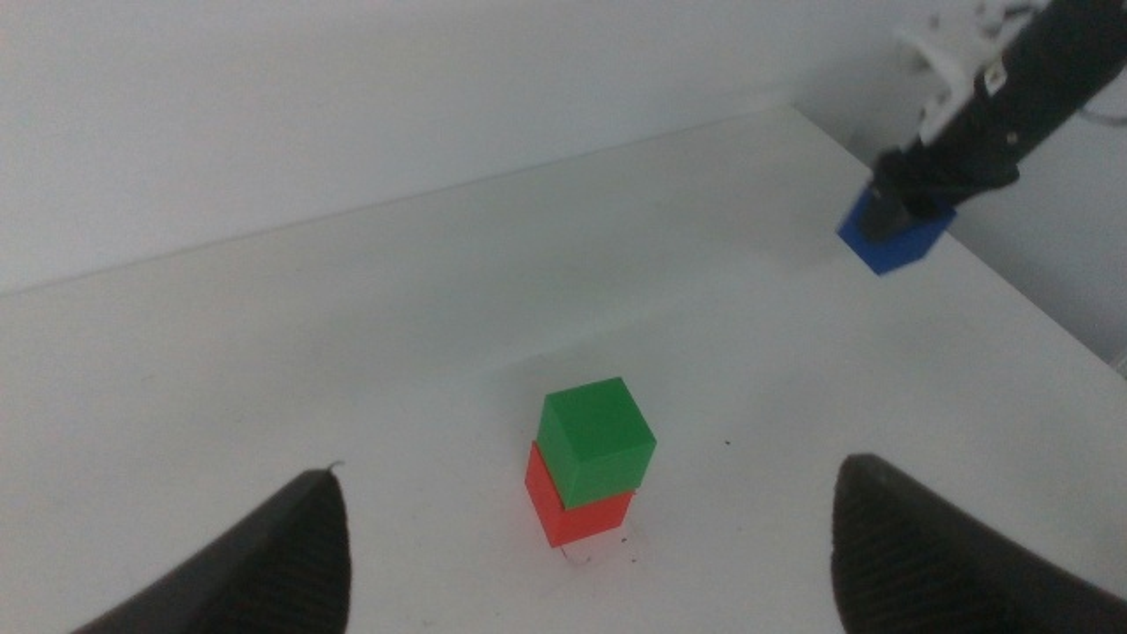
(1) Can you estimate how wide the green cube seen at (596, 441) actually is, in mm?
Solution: 68 millimetres.
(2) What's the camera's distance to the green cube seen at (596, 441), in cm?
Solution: 45.1 centimetres.
